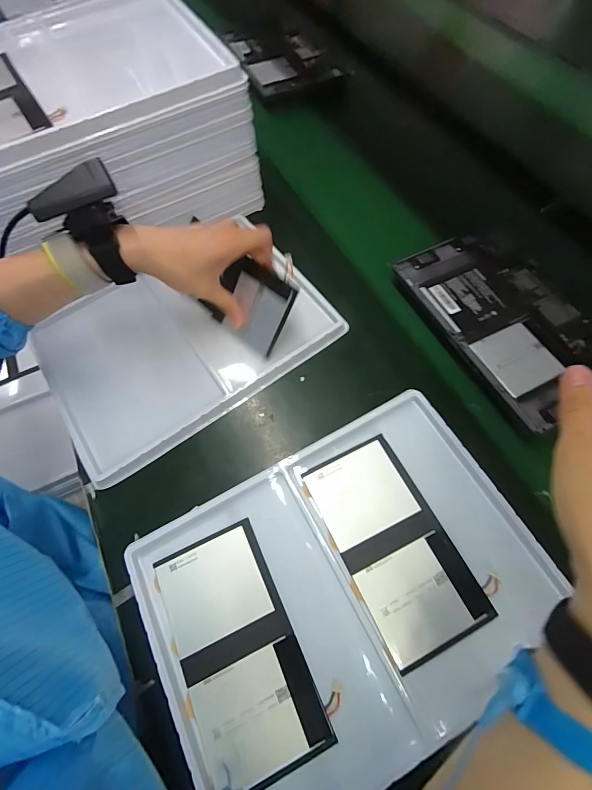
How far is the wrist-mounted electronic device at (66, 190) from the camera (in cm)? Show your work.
Edge pixels: (27, 209), (109, 174)
Actual span: about 7.5 cm
Span in the image = sqrt((109 - 27)^2 + (209 - 174)^2) = 89 px
Focal length: about 360 px
Depth = focal length * actual span / span in the image = 360 * 7.5 / 89 = 30.3 cm
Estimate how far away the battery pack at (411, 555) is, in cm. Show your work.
Edge pixels: (343, 453), (449, 646)
Actual span: about 19.3 cm
Span in the image = sqrt((449 - 343)^2 + (646 - 453)^2) = 220 px
Depth = focal length * actual span / span in the image = 360 * 19.3 / 220 = 31.6 cm
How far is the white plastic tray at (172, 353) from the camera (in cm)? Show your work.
Edge pixels: (71, 440), (313, 284)
Actual span: about 35.1 cm
Span in the image = sqrt((313 - 71)^2 + (440 - 284)^2) = 288 px
Depth = focal length * actual span / span in the image = 360 * 35.1 / 288 = 43.9 cm
